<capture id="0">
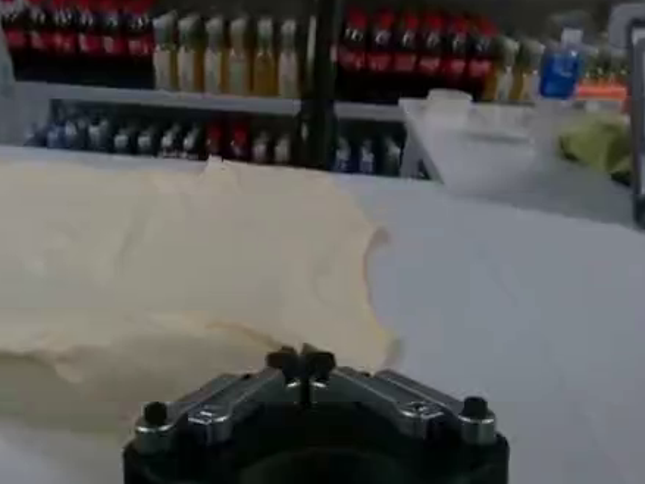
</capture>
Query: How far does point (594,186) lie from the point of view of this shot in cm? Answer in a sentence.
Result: It's about 77.8 cm away.
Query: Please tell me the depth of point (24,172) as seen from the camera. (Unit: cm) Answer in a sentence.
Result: The camera is 61.0 cm from point (24,172).
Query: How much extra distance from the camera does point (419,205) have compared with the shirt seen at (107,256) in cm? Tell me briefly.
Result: 17.9 cm behind.
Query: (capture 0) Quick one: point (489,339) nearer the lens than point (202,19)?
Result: yes
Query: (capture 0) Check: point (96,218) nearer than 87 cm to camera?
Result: yes
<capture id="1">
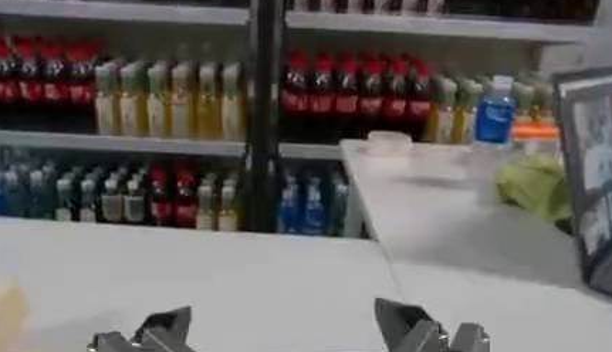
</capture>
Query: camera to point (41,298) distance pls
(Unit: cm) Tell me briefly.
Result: Depth: 44.1 cm.
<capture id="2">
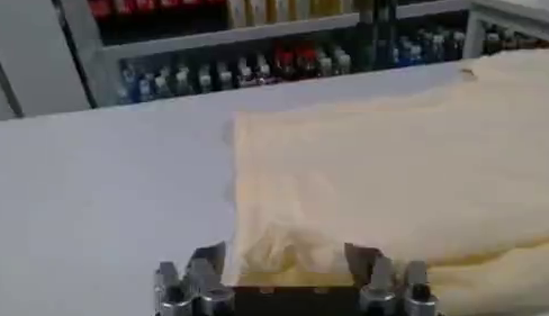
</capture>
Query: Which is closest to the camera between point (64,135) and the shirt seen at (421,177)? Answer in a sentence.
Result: That's the shirt seen at (421,177).
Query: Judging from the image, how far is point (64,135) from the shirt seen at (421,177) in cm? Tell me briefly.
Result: Roughly 44.4 cm.
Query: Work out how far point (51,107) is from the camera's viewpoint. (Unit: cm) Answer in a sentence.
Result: Point (51,107) sits about 185.5 cm away.
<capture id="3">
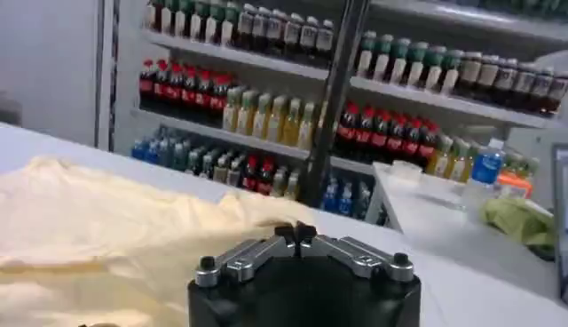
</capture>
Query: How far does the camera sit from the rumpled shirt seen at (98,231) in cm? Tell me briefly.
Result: About 38.0 cm from the camera.
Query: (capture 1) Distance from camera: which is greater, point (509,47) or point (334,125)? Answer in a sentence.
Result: Point (509,47) lies farther out.
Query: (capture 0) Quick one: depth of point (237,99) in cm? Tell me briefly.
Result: Roughly 136.5 cm from the viewpoint.
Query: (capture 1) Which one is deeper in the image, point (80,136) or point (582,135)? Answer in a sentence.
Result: Point (80,136) lies farther out.
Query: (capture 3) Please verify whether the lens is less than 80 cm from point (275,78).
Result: no
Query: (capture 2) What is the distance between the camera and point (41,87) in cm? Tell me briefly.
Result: About 179.7 cm.
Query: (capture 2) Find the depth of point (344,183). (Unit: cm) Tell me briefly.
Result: Maybe 34.7 cm.
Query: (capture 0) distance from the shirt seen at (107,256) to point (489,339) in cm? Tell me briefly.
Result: roughly 36.7 cm
